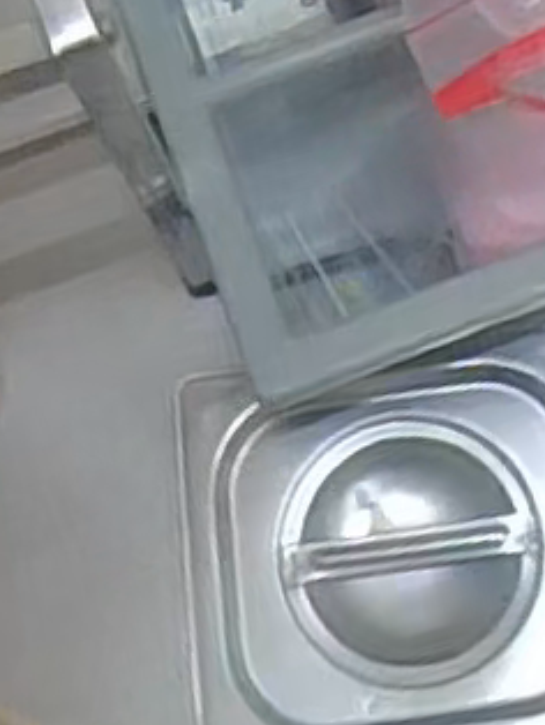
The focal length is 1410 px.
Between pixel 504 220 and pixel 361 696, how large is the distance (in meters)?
0.195

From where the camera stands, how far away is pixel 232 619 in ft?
1.890

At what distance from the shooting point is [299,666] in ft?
1.882

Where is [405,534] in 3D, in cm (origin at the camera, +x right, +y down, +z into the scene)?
(5.4, 6.9, 58.5)

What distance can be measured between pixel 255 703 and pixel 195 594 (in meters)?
0.047

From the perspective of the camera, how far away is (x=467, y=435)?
0.585 meters

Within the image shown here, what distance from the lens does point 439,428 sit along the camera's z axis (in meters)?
0.589

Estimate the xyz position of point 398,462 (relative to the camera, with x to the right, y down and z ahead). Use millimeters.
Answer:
(52, 41, 590)

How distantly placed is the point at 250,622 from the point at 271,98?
215 millimetres

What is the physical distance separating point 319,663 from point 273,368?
0.124 m

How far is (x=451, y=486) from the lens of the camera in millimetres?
585

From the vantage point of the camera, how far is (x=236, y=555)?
1.907 ft

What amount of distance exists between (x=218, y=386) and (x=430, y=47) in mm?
174

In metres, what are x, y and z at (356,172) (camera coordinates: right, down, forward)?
(0.036, -0.081, 0.602)

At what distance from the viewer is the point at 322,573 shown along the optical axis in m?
0.582

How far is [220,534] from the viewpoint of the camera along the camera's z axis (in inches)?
22.87

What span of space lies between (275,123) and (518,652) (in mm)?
238

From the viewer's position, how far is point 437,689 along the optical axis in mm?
570
